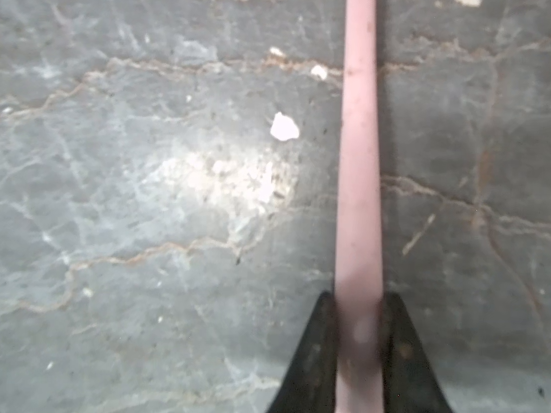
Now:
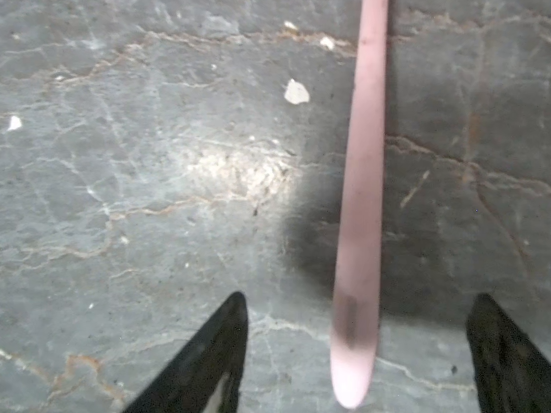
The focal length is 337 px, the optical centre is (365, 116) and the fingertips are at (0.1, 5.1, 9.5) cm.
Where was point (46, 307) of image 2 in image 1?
out of view
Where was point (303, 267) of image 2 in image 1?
[293, 321]
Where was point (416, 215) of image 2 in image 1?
[420, 262]
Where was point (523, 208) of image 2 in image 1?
[539, 255]
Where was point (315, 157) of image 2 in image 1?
[306, 199]
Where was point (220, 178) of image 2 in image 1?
[197, 223]
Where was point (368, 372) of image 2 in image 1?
out of view
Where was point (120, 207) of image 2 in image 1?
[81, 255]
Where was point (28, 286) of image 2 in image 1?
out of view
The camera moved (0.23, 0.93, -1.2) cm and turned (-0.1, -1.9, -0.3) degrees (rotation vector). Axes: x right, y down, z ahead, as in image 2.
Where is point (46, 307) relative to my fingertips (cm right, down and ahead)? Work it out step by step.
In image 1: out of view, so can't triangulate
Depth by eye ≈ 12.7 cm
Right of the camera ≈ -12.0 cm
Down from the camera ≈ 6.8 cm
From the fingertips = (right, down, depth) − fingertips = (-12.0, 6.8, 12.7) − (0.1, 5.1, 9.5) = (-12.1, 1.7, 3.2) cm
Between the fingers? no
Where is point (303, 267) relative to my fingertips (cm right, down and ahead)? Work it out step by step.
In image 1: (293, 321)
Lens distortion: small
Corrected for the turn = (293, 321) rotated by (0.1, 1.9, 0.3) degrees = (304, 319)
Shift in y = 319 − 267 = 52 px
Pixels from centre = 319 − 116 = 203 px
Depth = (focal length × move down − pixels from centre × move ahead) ÷ shift = (337 × 0.93 − 203 × (-1.2)) ÷ 52 = (313.41 − (-243.6)) ÷ 52 = 557.01 ÷ 52 = 10.7 cm
Right of the camera ≈ -2.0 cm
Down from the camera ≈ 4.5 cm
From the fingertips = (right, down, depth) − fingertips = (-2.0, 4.5, 10.7) − (0.1, 5.1, 9.5) = (-2.1, -0.6, 1.2) cm
Between the fingers? maybe
